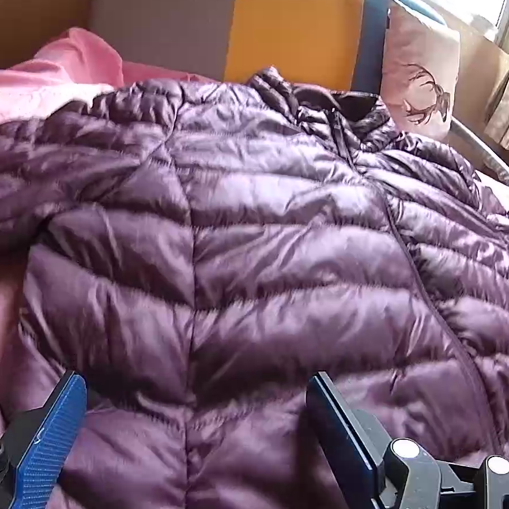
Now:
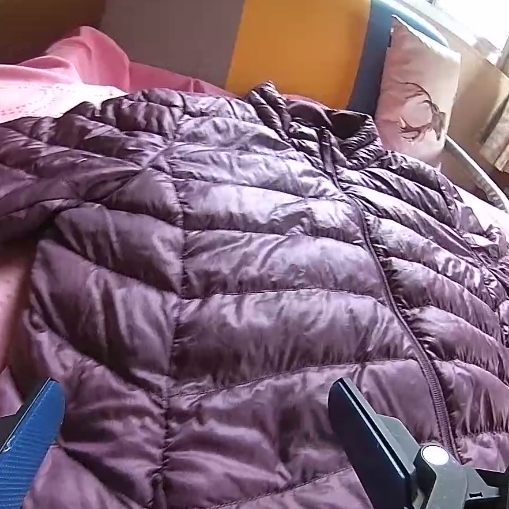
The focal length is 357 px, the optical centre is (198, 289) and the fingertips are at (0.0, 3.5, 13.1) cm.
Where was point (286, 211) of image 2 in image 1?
[305, 200]
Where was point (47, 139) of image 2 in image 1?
[34, 139]
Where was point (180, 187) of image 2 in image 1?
[185, 180]
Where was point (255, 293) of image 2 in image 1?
[279, 296]
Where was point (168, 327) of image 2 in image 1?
[182, 347]
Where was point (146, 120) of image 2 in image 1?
[142, 112]
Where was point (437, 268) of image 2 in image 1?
[467, 254]
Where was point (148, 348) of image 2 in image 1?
[160, 373]
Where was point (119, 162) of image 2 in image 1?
[115, 158]
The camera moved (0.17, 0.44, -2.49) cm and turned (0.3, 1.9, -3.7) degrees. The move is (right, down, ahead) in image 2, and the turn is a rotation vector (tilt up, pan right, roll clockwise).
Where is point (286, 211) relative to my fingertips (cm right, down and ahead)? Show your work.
In image 1: (305, 200)
Lens distortion: too large to triangulate
Depth by eye ≈ 23.4 cm
Right of the camera ≈ 6.0 cm
Down from the camera ≈ -5.3 cm
From the fingertips = (right, down, depth) − fingertips = (6.0, -5.3, 23.4) − (0.0, 3.5, 13.1) = (6.0, -8.8, 10.3) cm
Would closing now pinch that exact spot? no
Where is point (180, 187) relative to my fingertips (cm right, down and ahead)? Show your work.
In image 1: (185, 180)
Lens distortion: small
Without the rotation = (185, 180) rotated by (-0.3, -1.9, 3.7) degrees = (180, 181)
Parallax in y = 181 − 187 = -6 px, too small to triangulate
Depth by eye ≈ 22.2 cm
Right of the camera ≈ -1.2 cm
Down from the camera ≈ -6.5 cm
From the fingertips = (right, down, depth) − fingertips = (-1.2, -6.5, 22.2) − (0.0, 3.5, 13.1) = (-1.2, -10.0, 9.1) cm
Would closing now pinch that exact spot? no
